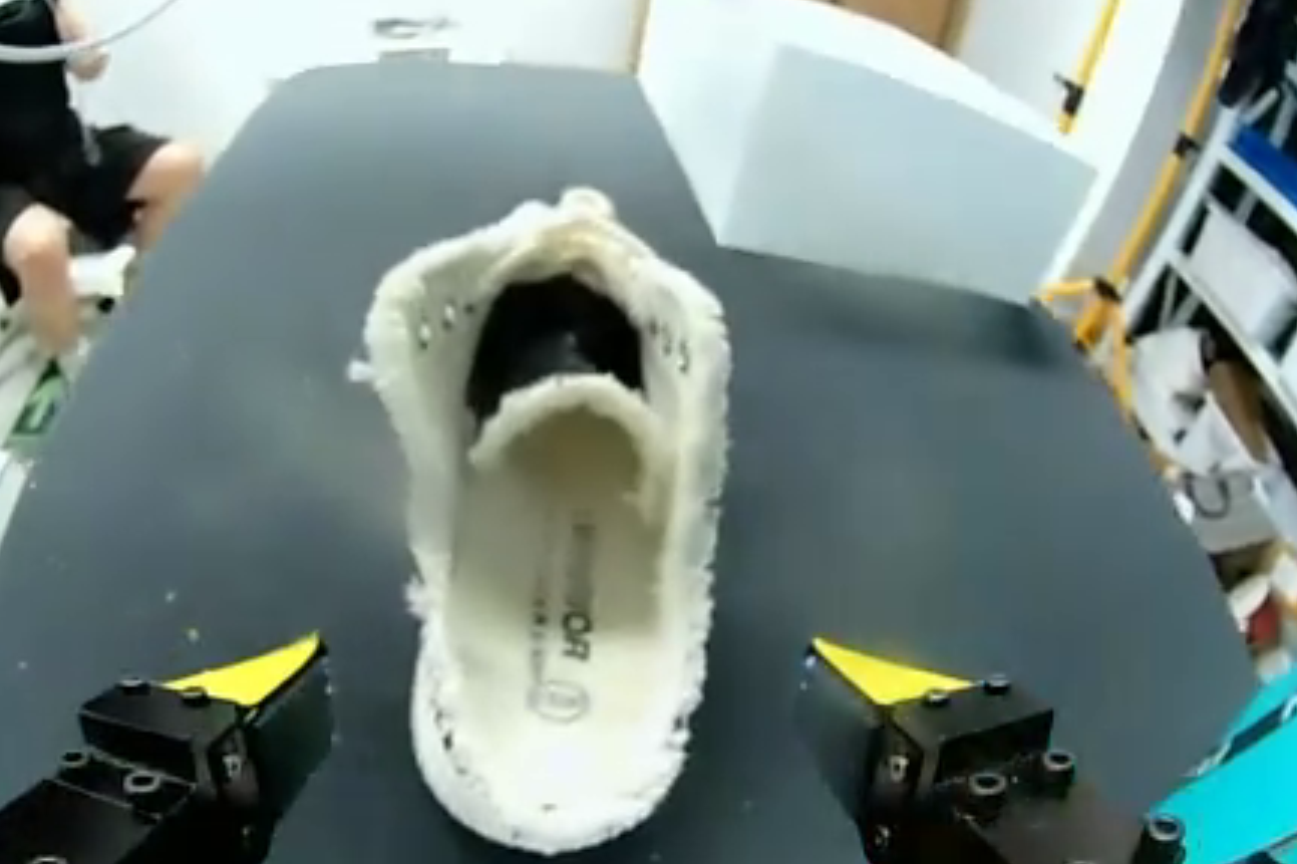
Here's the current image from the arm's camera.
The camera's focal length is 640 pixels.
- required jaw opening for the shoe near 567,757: 77mm.
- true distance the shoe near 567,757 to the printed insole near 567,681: 23mm.
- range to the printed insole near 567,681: 169mm.
